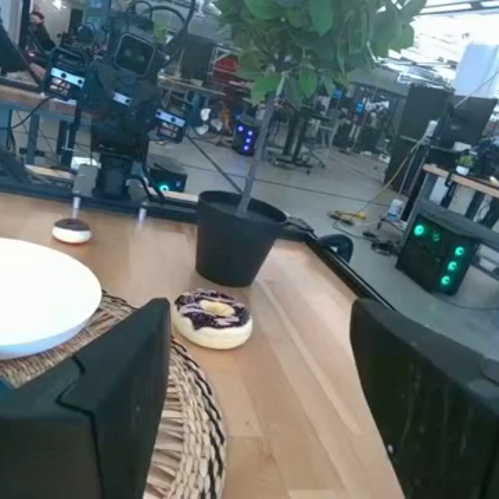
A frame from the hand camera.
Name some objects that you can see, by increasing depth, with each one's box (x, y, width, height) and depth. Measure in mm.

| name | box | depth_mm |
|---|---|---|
| donut | [172, 290, 80, 59] | 442 |
| potted plant | [195, 0, 231, 287] | 456 |
| donut | [51, 218, 40, 26] | 593 |
| black computer tower | [396, 215, 82, 80] | 3697 |

